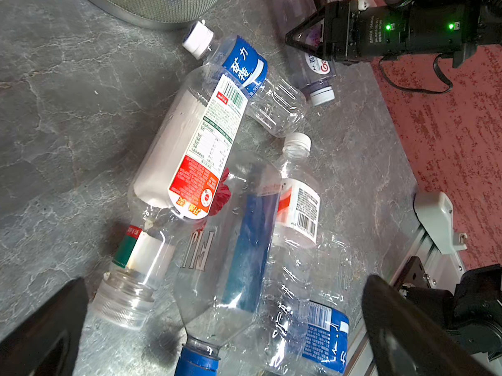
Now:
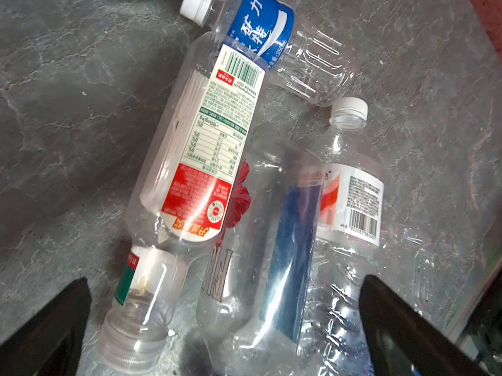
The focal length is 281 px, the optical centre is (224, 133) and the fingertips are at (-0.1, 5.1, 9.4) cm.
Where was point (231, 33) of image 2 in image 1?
[224, 68]
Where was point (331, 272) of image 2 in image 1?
[283, 258]
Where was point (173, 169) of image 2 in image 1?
[180, 159]
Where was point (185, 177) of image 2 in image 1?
[189, 166]
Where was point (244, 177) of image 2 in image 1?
[225, 177]
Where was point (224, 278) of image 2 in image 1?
[206, 254]
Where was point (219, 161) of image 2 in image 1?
[213, 159]
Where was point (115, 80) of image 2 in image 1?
[123, 86]
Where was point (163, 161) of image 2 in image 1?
[172, 152]
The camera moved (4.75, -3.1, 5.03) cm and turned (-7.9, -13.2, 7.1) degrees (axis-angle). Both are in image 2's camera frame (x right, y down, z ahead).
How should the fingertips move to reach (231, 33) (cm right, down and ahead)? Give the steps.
Same point in image 1: (224, 68)
Lens distortion: small
Corrected for the turn = (224, 68) rotated by (7.9, 13.2, -7.1) degrees = (280, 20)
Disparity in x = 280 - 231 = 49 px
Pixels from centre = 280 - 224 = 56 px
Depth = (focal length * move right - pixels from centre * move ahead) / disparity = (281 * 4.75 - 56 * 5.03) / 49 = (1334.75 - 281.68) / 49 = 1053.07 / 49 = 21.5 cm
Right of the camera ~ 0.5 cm
Down from the camera ~ -7.1 cm
Offset = (right, down, depth) - fingertips = (0.5, -7.1, 21.5) - (-0.1, 5.1, 9.4) = (0.6, -12.2, 12.1) cm
Would the fingertips close on that exact spot? no
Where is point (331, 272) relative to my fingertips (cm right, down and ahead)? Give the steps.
Same point in image 1: (283, 258)
Lens distortion: small
Corrected for the turn = (283, 258) rotated by (7.9, 13.2, -7.1) degrees = (364, 210)
Disparity in y = 210 - 272 = -62 px
Pixels from centre = 210 - 133 = 77 px
Depth = (focal length * move down - pixels from centre * move ahead) / disparity = (281 * (-3.1) - 77 * 5.03) / (-62) = (-871.1 - 387.31) / (-62) = -1258.41 / (-62) = 20.3 cm
Right of the camera ~ 7.8 cm
Down from the camera ~ 9.4 cm
Offset = (right, down, depth) - fingertips = (7.8, 9.4, 20.3) - (-0.1, 5.1, 9.4) = (7.9, 4.3, 10.9) cm
Would the fingertips close on that exact spot? no
